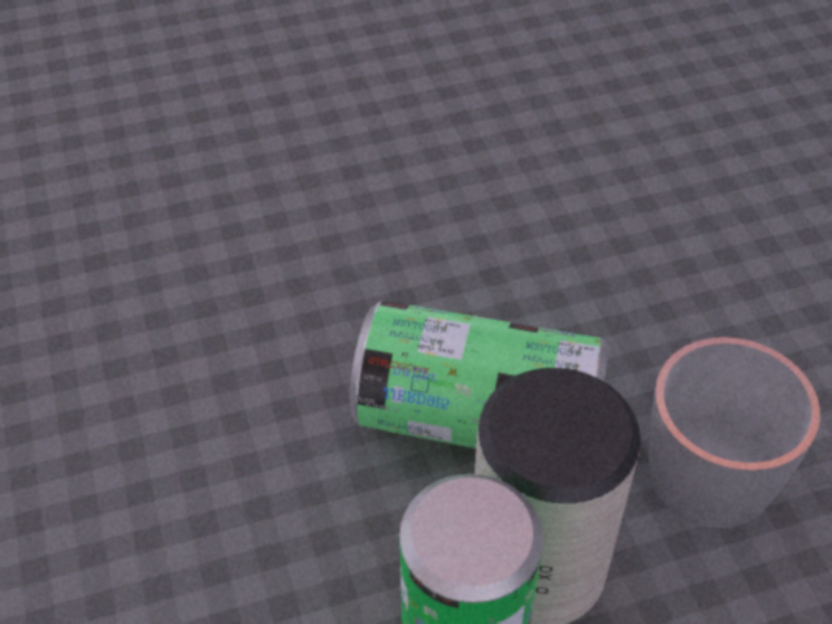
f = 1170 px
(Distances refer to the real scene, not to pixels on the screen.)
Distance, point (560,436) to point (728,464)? 10 cm
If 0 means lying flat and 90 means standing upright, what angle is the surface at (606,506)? 90°
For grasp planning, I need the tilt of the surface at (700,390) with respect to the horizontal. 84°
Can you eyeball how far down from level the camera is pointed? 50°
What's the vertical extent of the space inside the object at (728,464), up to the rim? 6 cm
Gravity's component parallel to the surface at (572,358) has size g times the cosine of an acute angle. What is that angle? 89°
